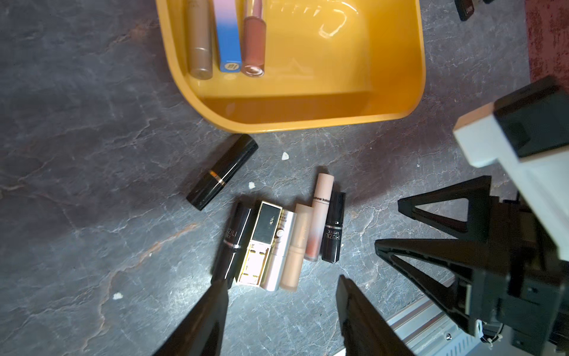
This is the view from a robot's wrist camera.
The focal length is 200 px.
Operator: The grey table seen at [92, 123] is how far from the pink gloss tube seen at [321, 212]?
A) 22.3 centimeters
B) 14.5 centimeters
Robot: A
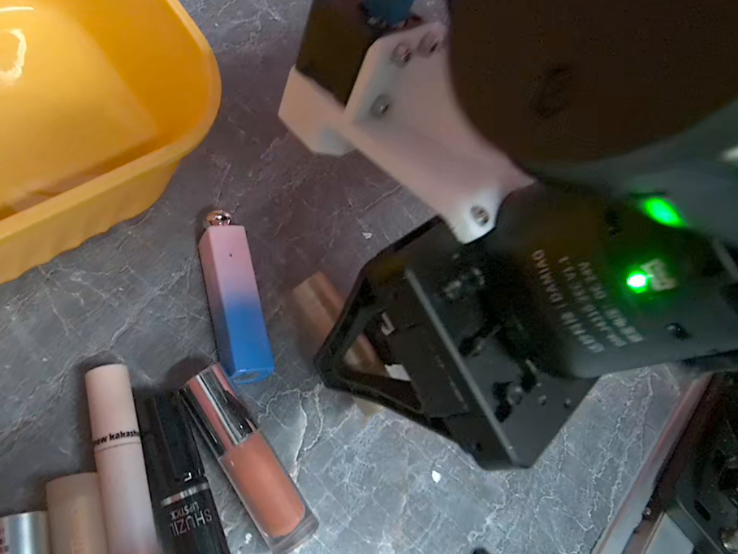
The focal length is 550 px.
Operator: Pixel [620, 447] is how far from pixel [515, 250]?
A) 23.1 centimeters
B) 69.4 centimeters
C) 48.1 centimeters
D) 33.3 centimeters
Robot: A
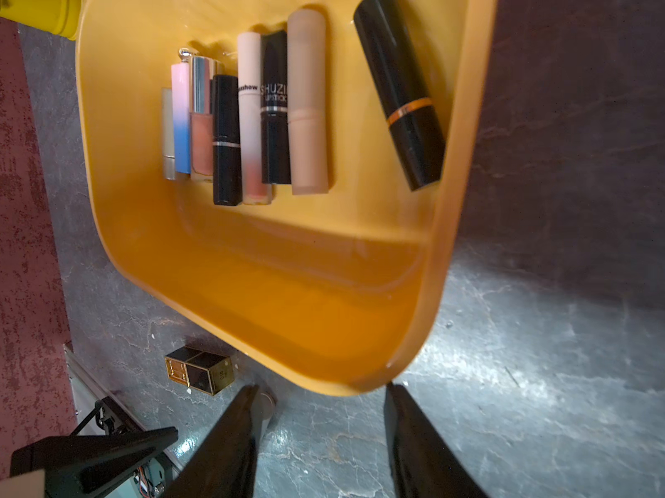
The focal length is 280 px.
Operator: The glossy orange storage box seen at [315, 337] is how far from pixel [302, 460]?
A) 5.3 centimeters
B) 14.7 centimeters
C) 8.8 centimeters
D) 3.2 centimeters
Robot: B
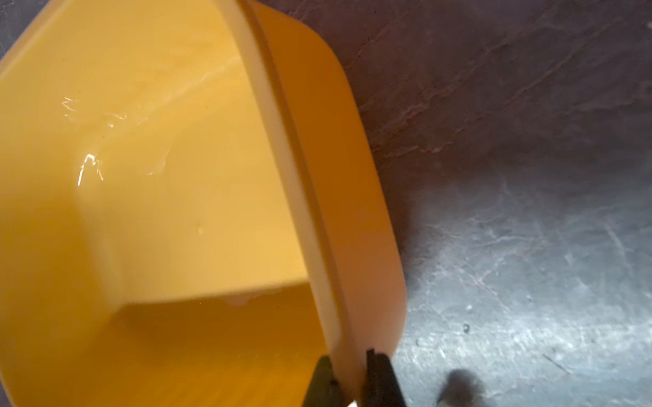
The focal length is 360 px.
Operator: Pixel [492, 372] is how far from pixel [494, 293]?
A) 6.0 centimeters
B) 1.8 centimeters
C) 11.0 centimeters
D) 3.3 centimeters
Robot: D
